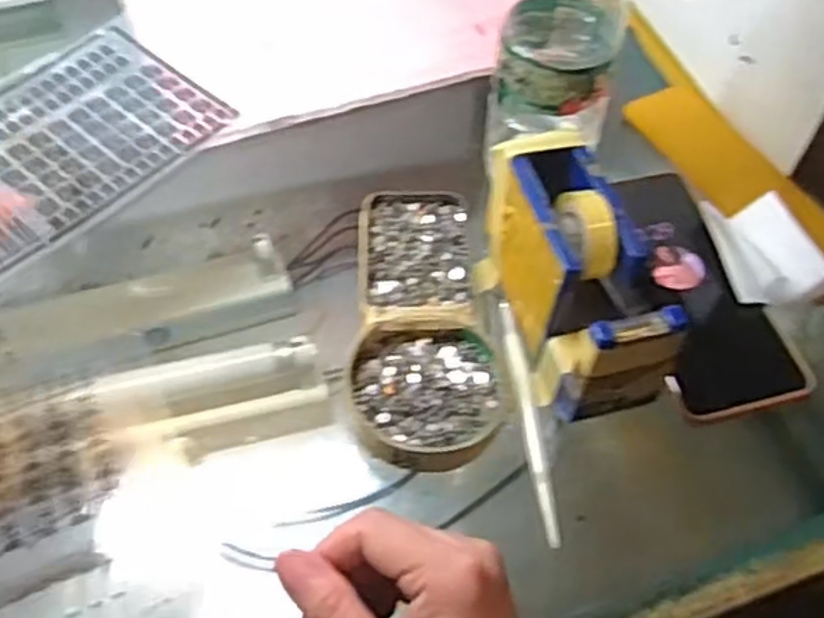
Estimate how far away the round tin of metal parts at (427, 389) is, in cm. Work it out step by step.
Edges: (347, 400), (506, 400)
Real span across the line of sight ≈ 7.9 cm
Span in pixels = 506 − 347 = 159 px
Focal length ≈ 840 px
Distance = focal length × real span ÷ span in pixels = 840 × 7.9 ÷ 159 = 41.7 cm
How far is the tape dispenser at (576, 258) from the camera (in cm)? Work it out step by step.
Edges: (517, 139), (638, 407)
Real span across the line of sight ≈ 15.1 cm
Span in pixels = √((638 − 517)² + (407 − 139)²) = 294 px
Distance = focal length × real span ÷ span in pixels = 840 × 15.1 ÷ 294 = 43.1 cm
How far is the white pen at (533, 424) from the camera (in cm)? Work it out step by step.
Edges: (505, 300), (558, 548)
Real span across the line of sight ≈ 12.7 cm
Span in pixels = √((558 − 505)² + (548 − 300)²) = 254 px
Distance = focal length × real span ÷ span in pixels = 840 × 12.7 ÷ 254 = 42.0 cm
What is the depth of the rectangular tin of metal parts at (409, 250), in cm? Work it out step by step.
Edges: (410, 192), (410, 318)
Real span across the line of sight ≈ 7.1 cm
Span in pixels = 318 − 192 = 126 px
Distance = focal length × real span ÷ span in pixels = 840 × 7.1 ÷ 126 = 47.3 cm
